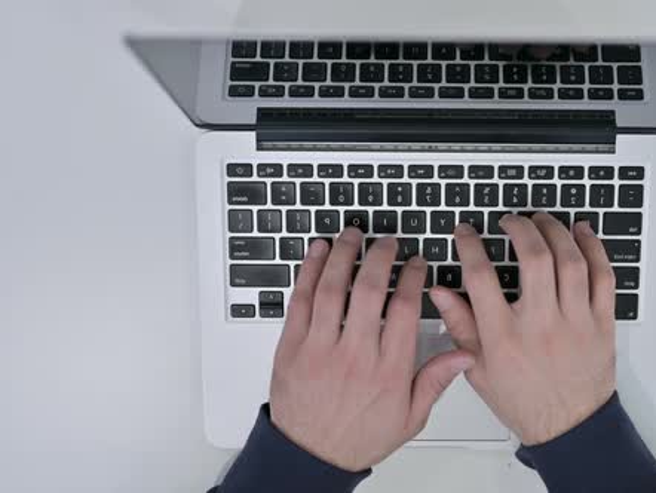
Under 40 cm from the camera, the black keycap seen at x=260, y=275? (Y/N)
N

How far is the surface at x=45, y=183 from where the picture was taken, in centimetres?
78.4 cm, roughly.

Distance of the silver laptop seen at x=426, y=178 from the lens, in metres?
Estimated at 0.757 m.

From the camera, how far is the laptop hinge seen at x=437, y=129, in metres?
Looks like 0.747 m.

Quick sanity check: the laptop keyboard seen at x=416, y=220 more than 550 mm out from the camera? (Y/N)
Y

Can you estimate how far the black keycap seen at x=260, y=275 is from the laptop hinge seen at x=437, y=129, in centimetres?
Just about 15.4 cm.

